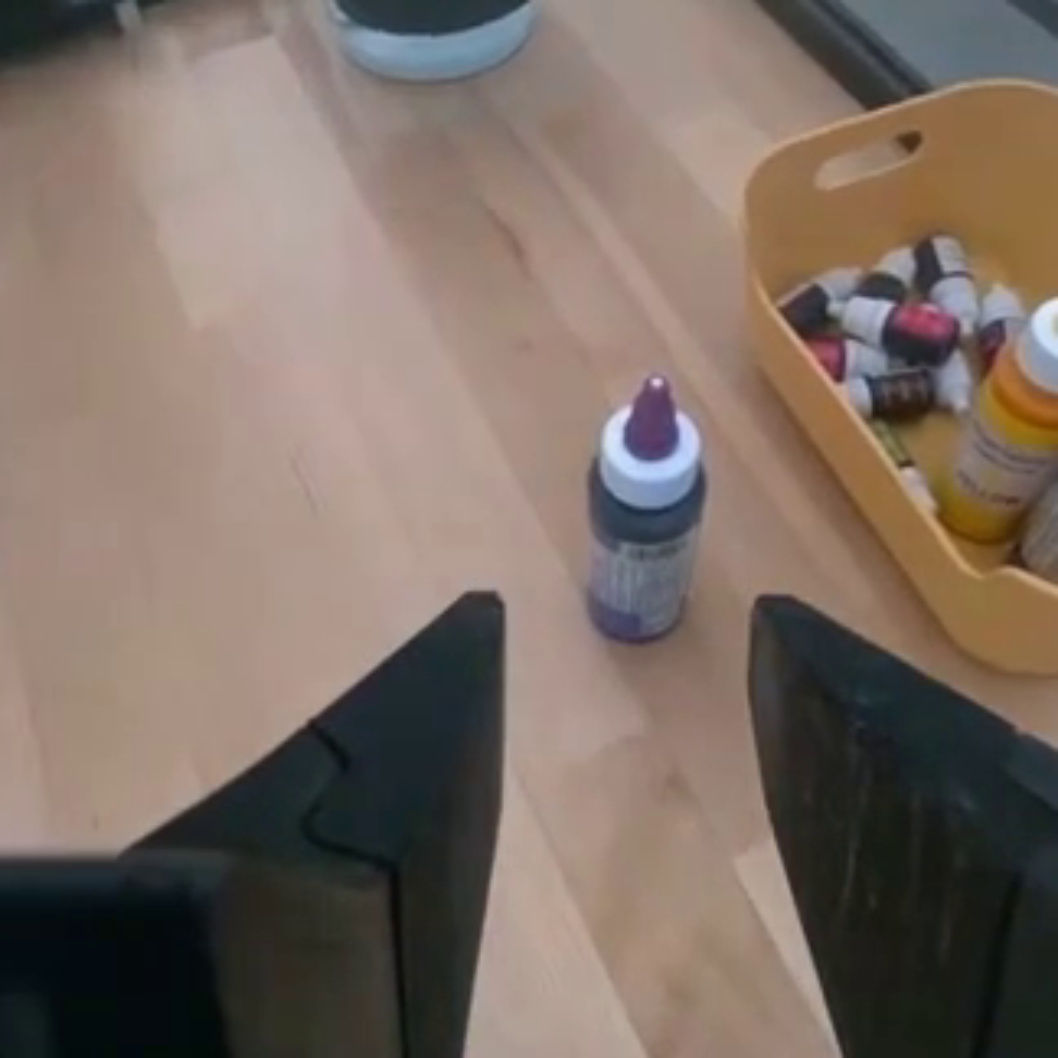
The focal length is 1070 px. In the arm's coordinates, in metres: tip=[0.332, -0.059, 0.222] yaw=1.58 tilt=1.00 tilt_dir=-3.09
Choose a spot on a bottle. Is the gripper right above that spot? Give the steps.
Bottle: at (641, 511)
Where the gripper would land: (622, 1045)
Gap right in the picture ≈ 0.011 m
Gap up in the picture ≈ 0.123 m
Picture right, in the arm's axes = (cos(yaw), sin(yaw)) = (cos(1.58), sin(1.58)) = (-0.009, 1.000)
Picture up, in the arm's axes = (-sin(yaw), cos(yaw)) = (-1.000, -0.009)
Move = gap right × picture right + gap up × picture up = 0.011 × (-0.009, 1.000) + 0.123 × (-1.000, -0.009) = (-0.123, 0.010) m
Target = tip + move = (0.332, -0.059) + (-0.123, 0.010) = (0.209, -0.049) m
Distance to move = √((-0.123)² + 0.010²) = 0.123 m
Lined up (within 0.02 m)? 0.123 ≥ 0.02, so no
